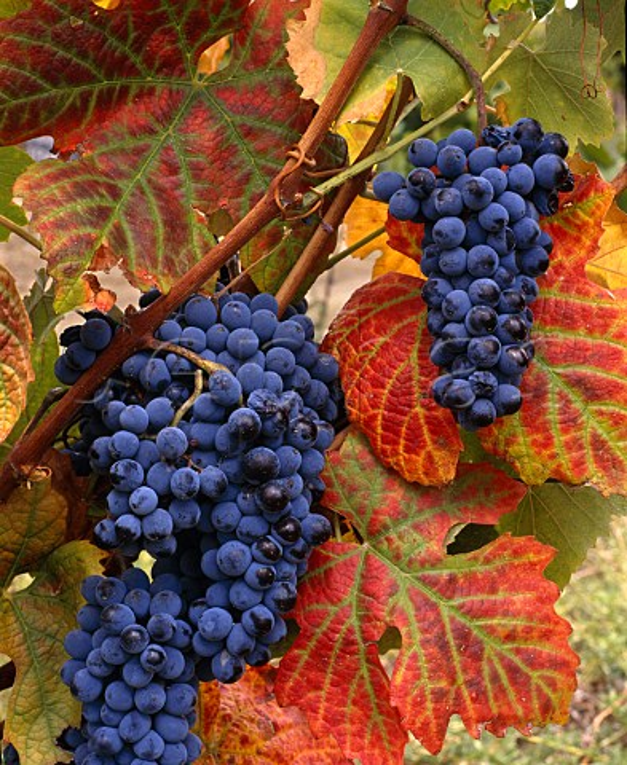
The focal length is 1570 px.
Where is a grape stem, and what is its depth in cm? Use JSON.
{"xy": [342, 201], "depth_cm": 79.5}
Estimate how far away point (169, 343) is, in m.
0.71
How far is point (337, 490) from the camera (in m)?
0.77
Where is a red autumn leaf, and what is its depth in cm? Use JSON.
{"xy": [394, 380], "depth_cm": 75.1}
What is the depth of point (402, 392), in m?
0.75
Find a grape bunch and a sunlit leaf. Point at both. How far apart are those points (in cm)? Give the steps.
Grape bunch: pixel (482, 255), depth ≈ 68.8 cm
Sunlit leaf: pixel (433, 612), depth ≈ 75.2 cm
Gap across the image ≈ 16.7 cm
Depth gap = 75.2 − 68.8 = 6.4 cm
Distance = √(gap across the image² + depth gap²) = √(16.7² + 6.4²) = 17.9 cm
